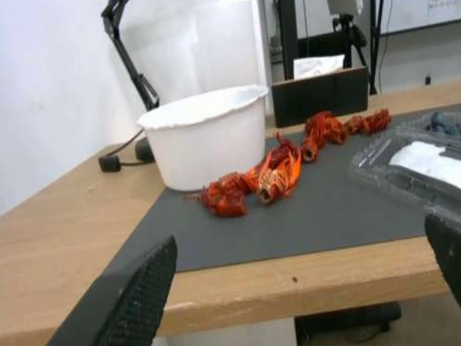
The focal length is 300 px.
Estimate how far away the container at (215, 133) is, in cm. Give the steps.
True span ≈ 18.3 cm
Opposite edges: (155, 157), (264, 114)
Apparent span = √((264 - 155)² + (157 - 114)²) = 117 px
Depth = focal length × true span / apparent span = 300 × 18.3 / 117 = 46.9 cm
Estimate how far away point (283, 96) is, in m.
0.69
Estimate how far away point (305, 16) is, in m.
2.53
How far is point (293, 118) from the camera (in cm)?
71.1
